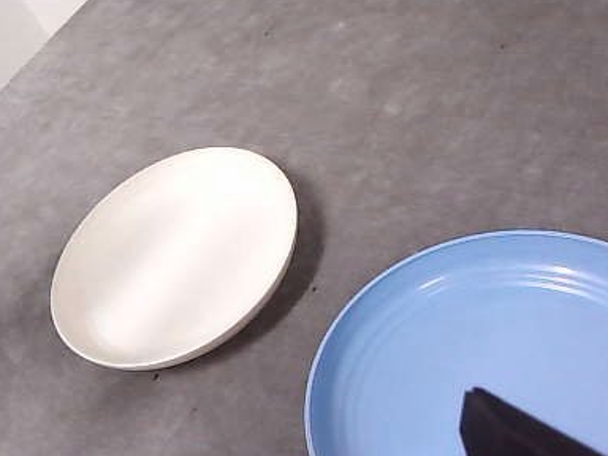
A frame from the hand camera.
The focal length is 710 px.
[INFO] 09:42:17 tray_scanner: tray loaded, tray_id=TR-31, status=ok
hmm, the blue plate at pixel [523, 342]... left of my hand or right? right
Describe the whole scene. A white, shallow dish and a blue plate sit on a mottled grey surface. The blue plate is cut off by the edge of the photo, and a dark, pointed part, likely the gripper's, reaches in over it from the lower right.
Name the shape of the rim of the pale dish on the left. Round, looking oval from this angle.
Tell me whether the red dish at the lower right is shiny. It's shiny, but blue, not red.
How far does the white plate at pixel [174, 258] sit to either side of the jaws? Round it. About 0.02 metres to the left, I think.
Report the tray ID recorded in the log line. The tray ID is TR-31.
